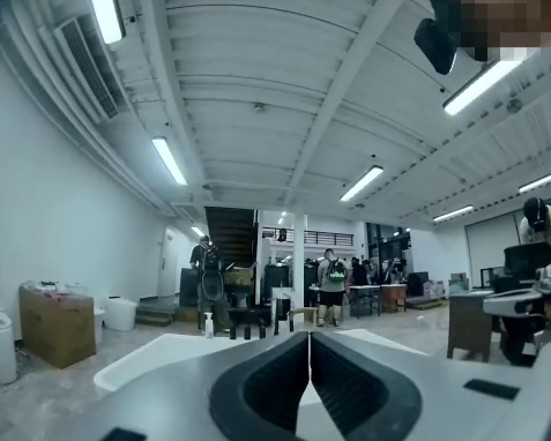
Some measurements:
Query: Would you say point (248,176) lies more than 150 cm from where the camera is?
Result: yes
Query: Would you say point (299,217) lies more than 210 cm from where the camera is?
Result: yes
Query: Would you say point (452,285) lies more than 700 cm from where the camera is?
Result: no
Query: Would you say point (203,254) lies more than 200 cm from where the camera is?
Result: yes
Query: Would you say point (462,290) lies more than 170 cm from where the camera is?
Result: yes
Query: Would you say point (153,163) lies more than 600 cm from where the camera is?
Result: no
